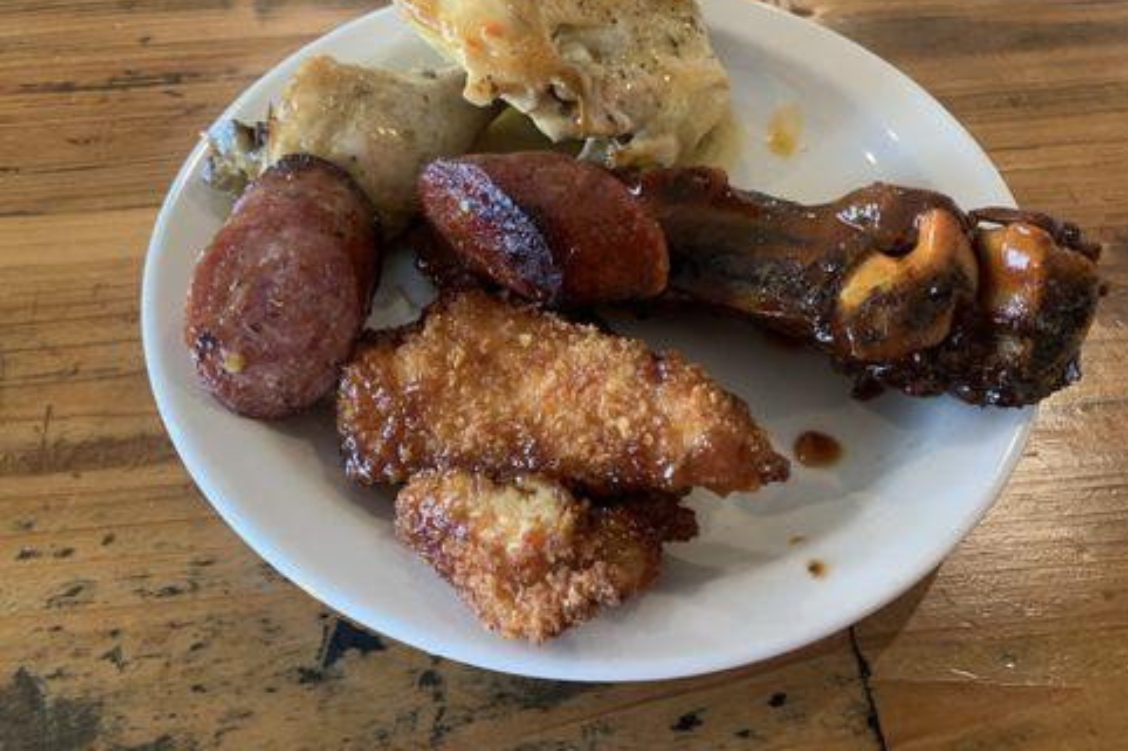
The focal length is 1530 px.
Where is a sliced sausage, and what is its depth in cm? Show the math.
Location: (284, 288)
Endpoints: (239, 412), (326, 162)
Span in pixels = √((326 − 239)² + (412 − 162)²) = 265 px
Real span ≈ 6.7 cm
Depth = focal length × real span / span in pixels = 1530 × 6.7 / 265 = 38.7 cm
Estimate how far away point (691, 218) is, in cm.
41.6
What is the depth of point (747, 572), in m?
0.374
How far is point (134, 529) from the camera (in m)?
0.405
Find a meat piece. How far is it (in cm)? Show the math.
Location: (890, 281)
Endpoints: (637, 197), (1087, 328)
Span in pixels = √((1087 − 637)² + (328 − 197)²) = 469 px
Real span ≈ 12.2 cm
Depth = focal length × real span / span in pixels = 1530 × 12.2 / 469 = 39.8 cm
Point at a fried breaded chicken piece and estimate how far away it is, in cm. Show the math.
Location: (539, 403)
Endpoints: (342, 380), (787, 464)
Span in pixels = √((787 − 342)² + (464 − 380)²) = 453 px
Real span ≈ 11.2 cm
Depth = focal length × real span / span in pixels = 1530 × 11.2 / 453 = 37.8 cm
